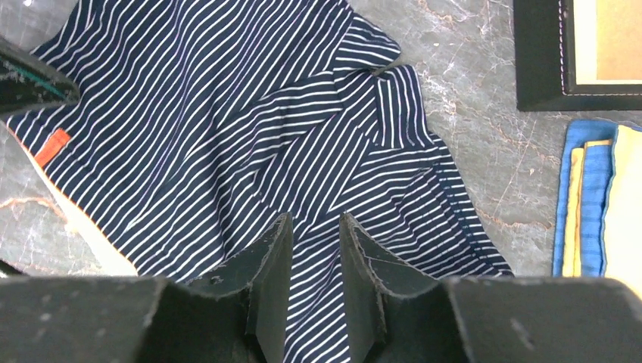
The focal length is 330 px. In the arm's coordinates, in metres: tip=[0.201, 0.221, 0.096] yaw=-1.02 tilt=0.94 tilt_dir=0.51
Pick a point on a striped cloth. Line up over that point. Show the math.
Striped cloth: at (237, 124)
Where the gripper would land: (310, 212)
Error right in the picture: about -0.051 m
Error up in the picture: about 0.062 m
Picture right, in the arm's axes = (cos(yaw), sin(yaw)) = (cos(-1.02), sin(-1.02)) = (0.523, -0.852)
Picture up, in the arm's axes = (-sin(yaw), cos(yaw)) = (0.852, 0.523)
Move = error right * picture right + error up * picture up = -0.051 * (0.523, -0.852) + 0.062 * (0.852, 0.523) = (0.026, 0.076) m
New position = tip + move = (0.201, 0.221) + (0.026, 0.076) = (0.227, 0.297) m
Distance to move = sqrt(0.026^2 + 0.076^2) = 0.080 m
Already lined up (within 0.02 m)? 0.080 >= 0.02, so no
